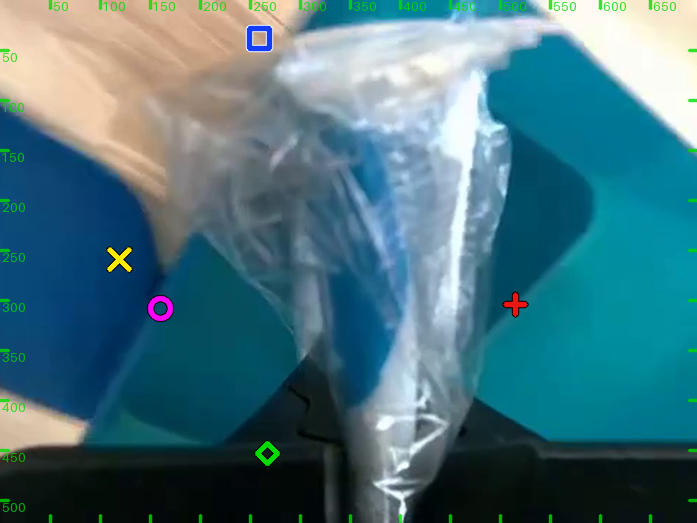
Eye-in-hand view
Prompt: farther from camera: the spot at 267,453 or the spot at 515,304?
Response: The spot at 515,304

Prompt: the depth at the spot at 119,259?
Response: 14.4 centimeters

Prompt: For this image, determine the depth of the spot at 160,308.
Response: 15.6 centimeters

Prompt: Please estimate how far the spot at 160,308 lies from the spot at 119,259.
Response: 2.2 centimeters

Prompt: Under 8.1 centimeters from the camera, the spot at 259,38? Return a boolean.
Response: False

